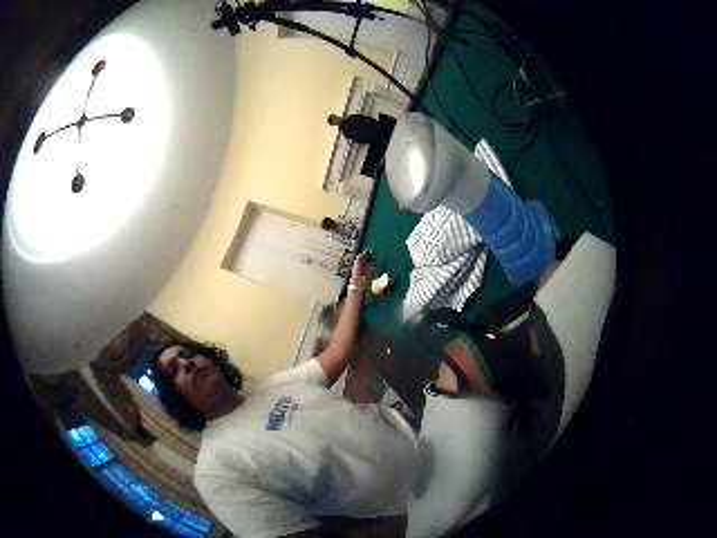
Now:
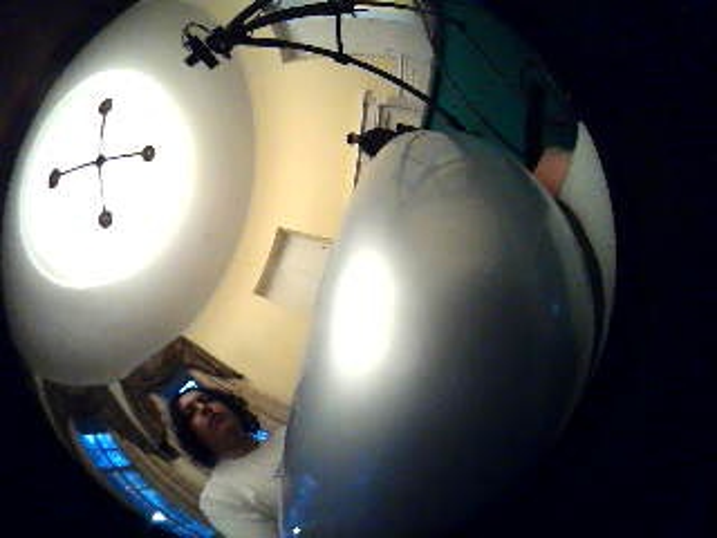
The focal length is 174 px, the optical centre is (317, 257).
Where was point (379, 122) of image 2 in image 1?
[362, 108]
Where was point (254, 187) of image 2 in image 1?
[226, 158]
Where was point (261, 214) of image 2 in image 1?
[231, 186]
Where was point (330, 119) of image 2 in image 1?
[315, 99]
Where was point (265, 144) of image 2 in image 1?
[244, 115]
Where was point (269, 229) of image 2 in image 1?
[238, 203]
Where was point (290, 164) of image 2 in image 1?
[266, 138]
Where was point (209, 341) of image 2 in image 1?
[174, 317]
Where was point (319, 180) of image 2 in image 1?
[294, 157]
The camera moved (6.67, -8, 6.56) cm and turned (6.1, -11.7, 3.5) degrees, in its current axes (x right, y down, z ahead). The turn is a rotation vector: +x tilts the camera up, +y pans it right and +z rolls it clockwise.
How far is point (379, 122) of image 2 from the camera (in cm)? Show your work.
In image 1: (362, 108)
Lens distortion: too large to triangulate
Depth by eye ≈ 215.4 cm
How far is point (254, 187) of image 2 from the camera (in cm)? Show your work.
In image 1: (226, 158)
Lens distortion: too large to triangulate
Depth by eye ≈ 375.3 cm
